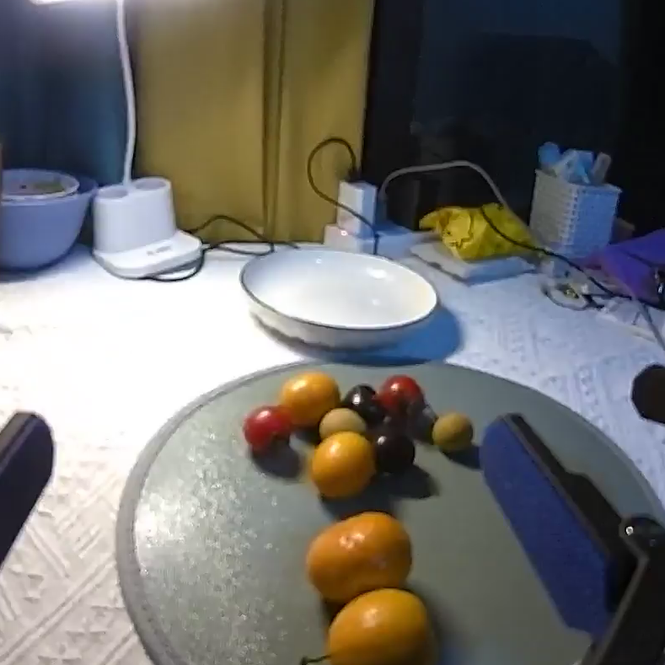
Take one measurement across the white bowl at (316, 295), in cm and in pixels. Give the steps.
Real span: about 16.9 cm
Edges: (244, 290), (434, 310)
Apparent span = sqrt((434 - 244)^2 + (310 - 290)^2) = 191 px
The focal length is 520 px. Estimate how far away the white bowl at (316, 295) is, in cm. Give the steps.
Depth = focal length * real span / apparent span = 520 * 16.9 / 191 = 46.0 cm
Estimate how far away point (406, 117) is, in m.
0.663
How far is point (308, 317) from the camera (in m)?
0.439
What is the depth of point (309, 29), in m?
0.520
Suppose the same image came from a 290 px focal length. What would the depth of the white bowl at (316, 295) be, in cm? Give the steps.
Depth = focal length * real span / apparent span = 290 * 16.9 / 191 = 25.7 cm
